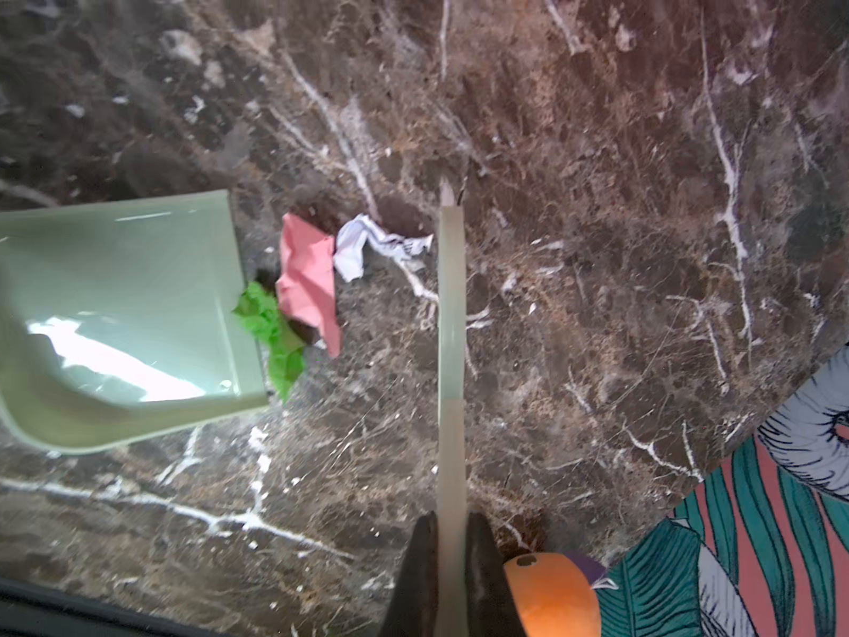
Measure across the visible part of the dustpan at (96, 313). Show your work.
Physical size ≈ 13.3 cm
Edges: (85, 205), (110, 446)
Apparent size = √((110 - 85)² + (446 - 205)²) = 242 px
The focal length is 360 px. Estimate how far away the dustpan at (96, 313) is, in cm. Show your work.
Depth = focal length × physical size / apparent size = 360 × 13.3 / 242 = 19.8 cm
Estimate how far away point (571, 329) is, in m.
0.308
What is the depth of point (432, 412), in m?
0.298
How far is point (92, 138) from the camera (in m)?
0.180
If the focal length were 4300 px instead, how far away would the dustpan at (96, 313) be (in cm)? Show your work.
Depth = focal length × physical size / apparent size = 4300 × 13.3 / 242 = 236.3 cm
